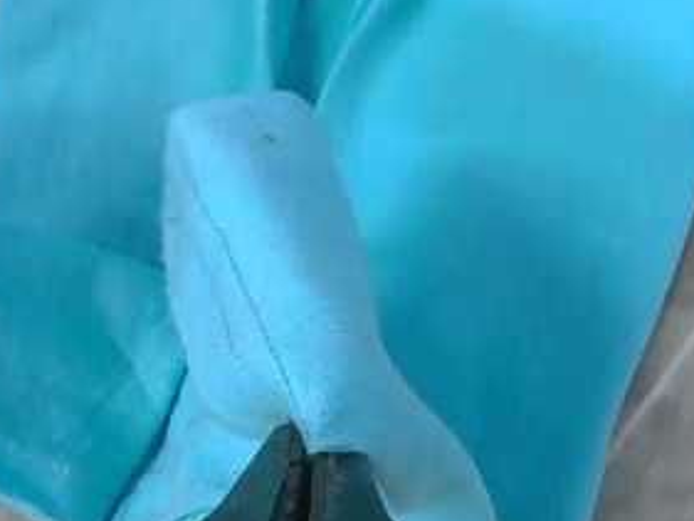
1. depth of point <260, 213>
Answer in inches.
about 6in
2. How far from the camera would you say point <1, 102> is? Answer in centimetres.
about 29cm
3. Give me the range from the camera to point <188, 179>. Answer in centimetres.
about 17cm
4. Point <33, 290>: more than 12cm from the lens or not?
yes
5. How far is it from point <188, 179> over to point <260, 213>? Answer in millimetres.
about 19mm
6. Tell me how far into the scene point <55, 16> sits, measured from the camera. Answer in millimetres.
about 287mm
